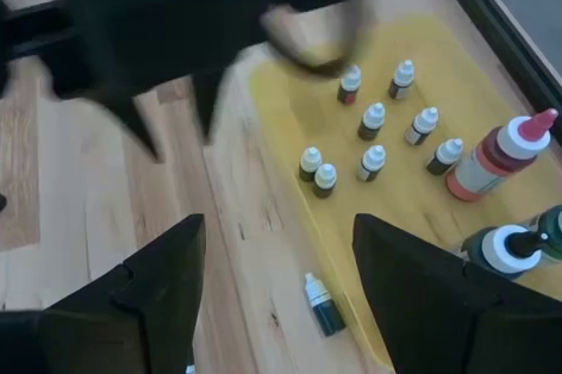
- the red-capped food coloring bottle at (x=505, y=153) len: 10.3 cm
